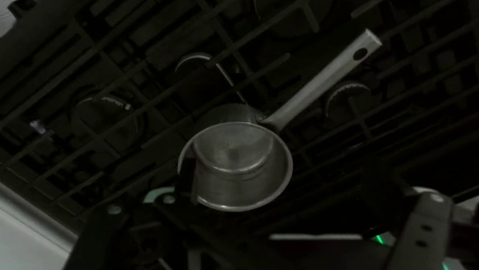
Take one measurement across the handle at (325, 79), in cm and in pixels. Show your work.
Real size ~ 14.6 cm
Edges: (272, 126), (375, 35)
Size in the image = sqrt((375 - 272)**2 + (126 - 35)**2) = 137 px
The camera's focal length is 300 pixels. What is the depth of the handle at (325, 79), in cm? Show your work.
Depth = focal length * real size / size in the image = 300 * 14.6 / 137 = 32.0 cm
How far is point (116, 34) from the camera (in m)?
0.392
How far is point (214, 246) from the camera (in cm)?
8.4
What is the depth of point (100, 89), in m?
0.440
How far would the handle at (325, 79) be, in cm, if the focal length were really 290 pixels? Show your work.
Depth = focal length * real size / size in the image = 290 * 14.6 / 137 = 30.9 cm
